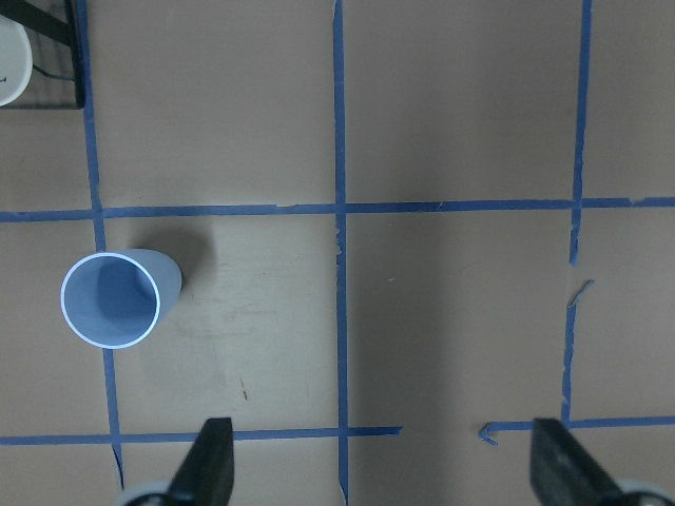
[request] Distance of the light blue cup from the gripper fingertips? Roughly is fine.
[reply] roughly 388mm
